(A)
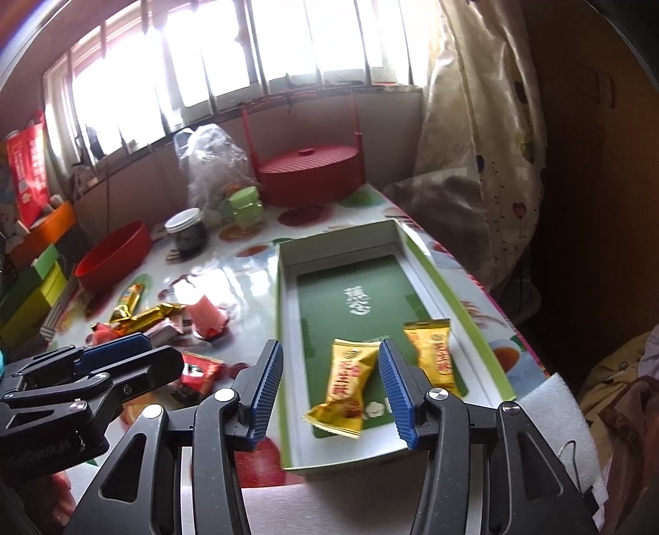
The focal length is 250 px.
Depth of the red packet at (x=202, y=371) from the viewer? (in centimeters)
20.0 centimetres
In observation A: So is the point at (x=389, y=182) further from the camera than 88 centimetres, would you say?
No
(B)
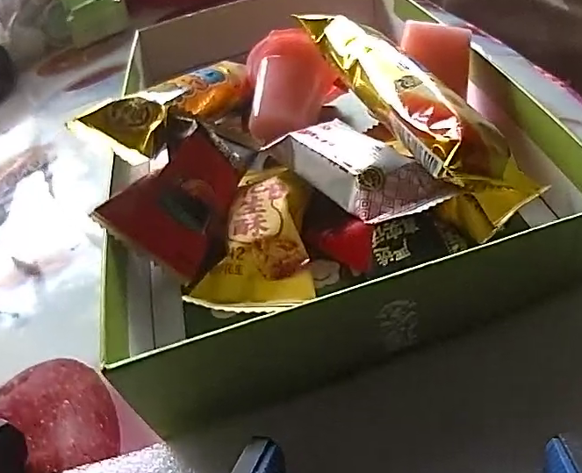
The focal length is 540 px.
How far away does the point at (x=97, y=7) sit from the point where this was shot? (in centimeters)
41.2 centimetres
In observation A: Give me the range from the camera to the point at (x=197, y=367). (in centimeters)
20.2 centimetres
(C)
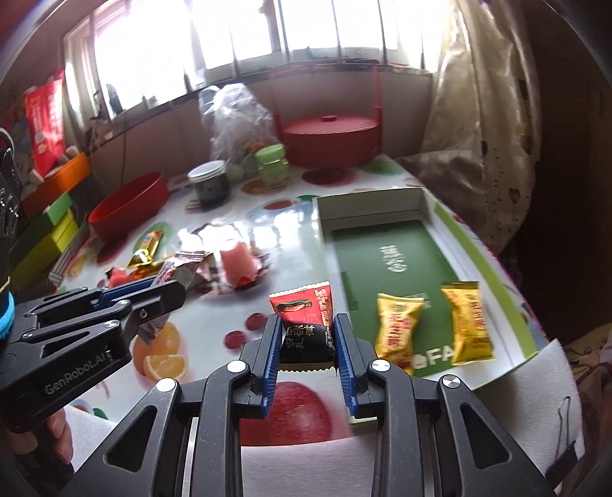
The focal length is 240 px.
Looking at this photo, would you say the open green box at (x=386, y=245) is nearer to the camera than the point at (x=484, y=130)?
Yes
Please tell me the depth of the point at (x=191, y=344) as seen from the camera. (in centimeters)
19.4 centimetres
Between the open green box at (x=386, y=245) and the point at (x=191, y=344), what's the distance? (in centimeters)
22.9 centimetres
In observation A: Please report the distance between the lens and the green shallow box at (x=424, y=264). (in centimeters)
24.0 centimetres
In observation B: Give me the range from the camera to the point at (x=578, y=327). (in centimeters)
13.3 centimetres
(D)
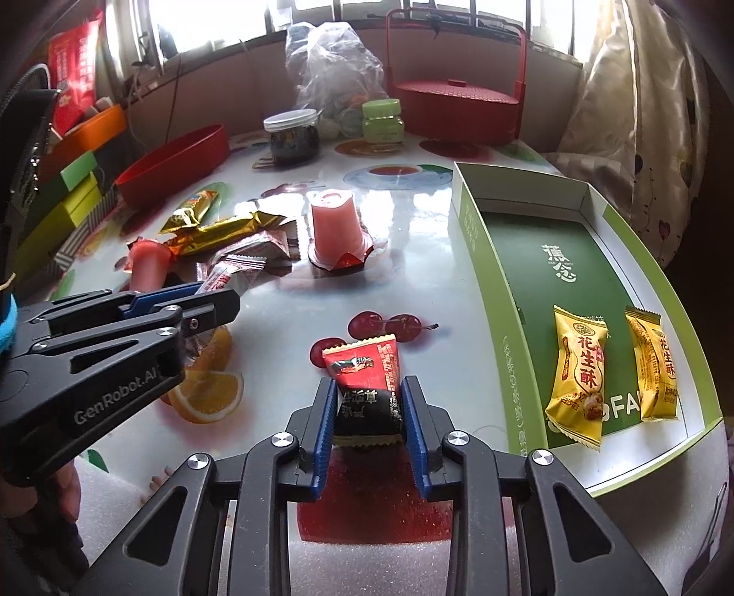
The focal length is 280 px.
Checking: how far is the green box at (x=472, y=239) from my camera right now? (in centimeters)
17.5 centimetres
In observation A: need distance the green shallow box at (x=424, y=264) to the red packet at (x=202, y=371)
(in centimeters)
23.6 centimetres
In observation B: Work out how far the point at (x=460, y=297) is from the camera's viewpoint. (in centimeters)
13.2 centimetres
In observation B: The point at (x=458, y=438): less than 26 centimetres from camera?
Yes
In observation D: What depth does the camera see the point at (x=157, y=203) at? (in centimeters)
30.8 centimetres
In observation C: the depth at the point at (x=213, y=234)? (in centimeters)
31.7 centimetres
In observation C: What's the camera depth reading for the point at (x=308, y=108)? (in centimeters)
53.1 centimetres
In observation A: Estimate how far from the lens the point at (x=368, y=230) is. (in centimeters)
30.3 centimetres
